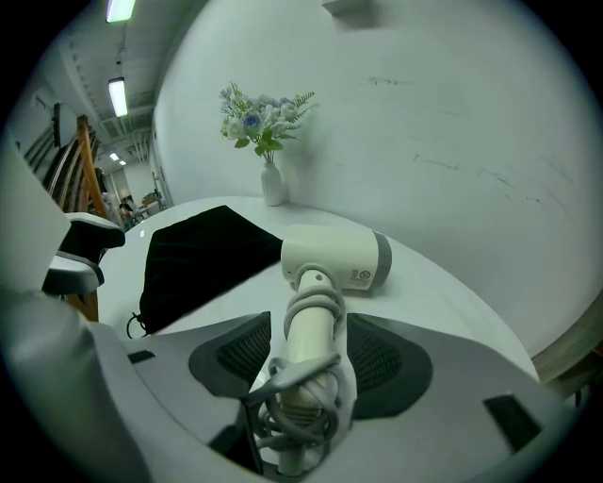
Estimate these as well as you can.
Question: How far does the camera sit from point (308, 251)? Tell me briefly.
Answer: It's roughly 13.0 centimeters from the lens.

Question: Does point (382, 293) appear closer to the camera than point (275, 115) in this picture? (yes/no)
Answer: yes

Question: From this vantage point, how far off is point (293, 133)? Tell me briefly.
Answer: The depth is 34.0 centimeters.

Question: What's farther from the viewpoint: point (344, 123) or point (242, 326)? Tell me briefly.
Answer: Point (344, 123) is the more distant one.

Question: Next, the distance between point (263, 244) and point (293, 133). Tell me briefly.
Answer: They're about 32.3 centimeters apart.

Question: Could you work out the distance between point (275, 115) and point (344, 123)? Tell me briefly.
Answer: 15.3 centimeters or so.

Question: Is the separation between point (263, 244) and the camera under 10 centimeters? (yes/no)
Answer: no

